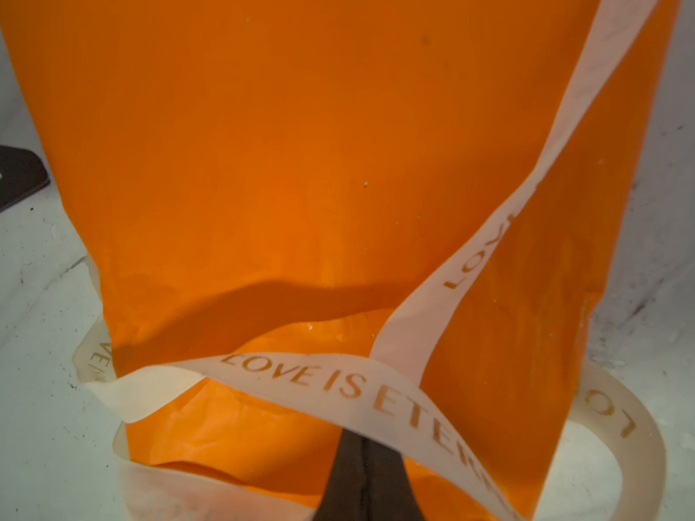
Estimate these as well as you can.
Question: depth of point column 306, row 125
Answer: 4.6 inches

Question: Does point column 476, row 141 or point column 193, row 116 sit farther from the camera?
Answer: point column 193, row 116

Question: Where along the depth axis is point column 97, row 300, counting from the camera?
Answer: 8.3 inches

Question: Taking point column 205, row 256 as the reference, how far behind it is point column 32, row 367 in depth?
Answer: 4.2 inches

Question: So how far away from us is point column 29, row 21 in this picture?
Answer: 5.2 inches

Question: how far point column 32, row 367 from point column 97, row 300
Answer: 3.6 inches

